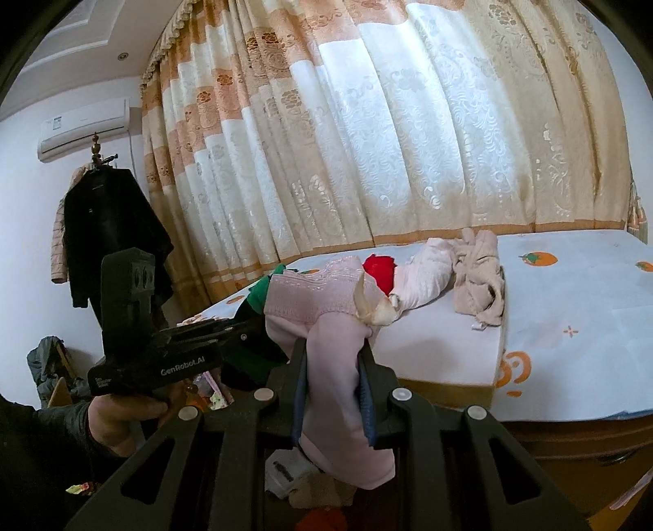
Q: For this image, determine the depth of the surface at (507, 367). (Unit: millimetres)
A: 188 mm
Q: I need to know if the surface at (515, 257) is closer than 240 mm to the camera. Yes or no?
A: No
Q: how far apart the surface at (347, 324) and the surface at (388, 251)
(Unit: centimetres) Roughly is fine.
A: 65 cm
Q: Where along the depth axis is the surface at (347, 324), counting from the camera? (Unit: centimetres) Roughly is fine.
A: 11 cm
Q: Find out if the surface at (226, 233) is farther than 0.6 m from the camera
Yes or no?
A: Yes
